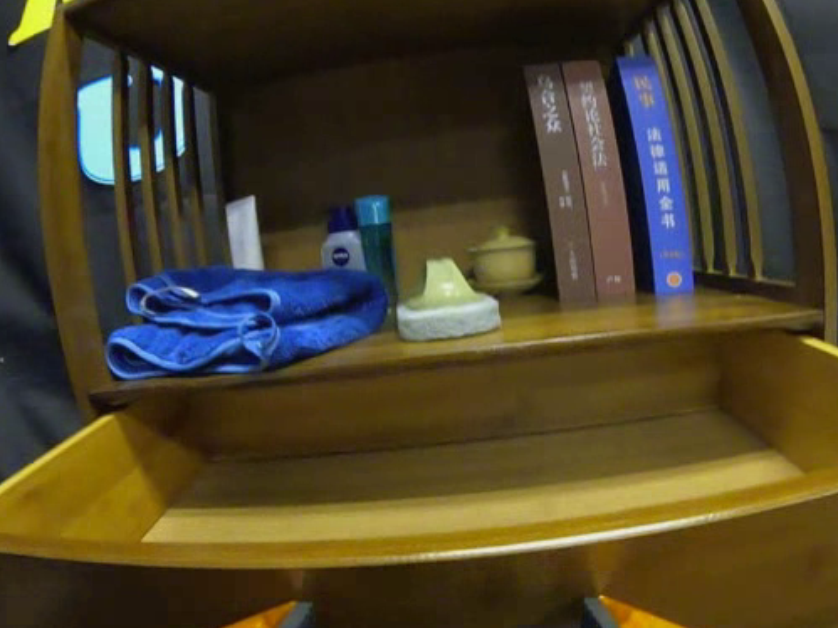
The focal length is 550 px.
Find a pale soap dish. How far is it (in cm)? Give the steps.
Pixel: (447, 303)
Edges: (401, 303), (486, 294)
Span in pixels = sqrt((486 - 401)^2 + (303 - 294)^2) = 85 px
True span: about 6.1 cm
Distance from the camera = focal length * true span / span in pixels = 550 * 6.1 / 85 = 39.5 cm
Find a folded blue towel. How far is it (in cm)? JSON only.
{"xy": [246, 319], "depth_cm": 35.5}
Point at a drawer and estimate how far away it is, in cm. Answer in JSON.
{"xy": [454, 554], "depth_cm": 13.5}
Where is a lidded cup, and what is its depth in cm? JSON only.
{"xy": [506, 259], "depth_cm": 55.2}
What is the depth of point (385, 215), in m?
0.558
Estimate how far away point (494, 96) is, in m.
0.590
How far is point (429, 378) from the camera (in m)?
0.457
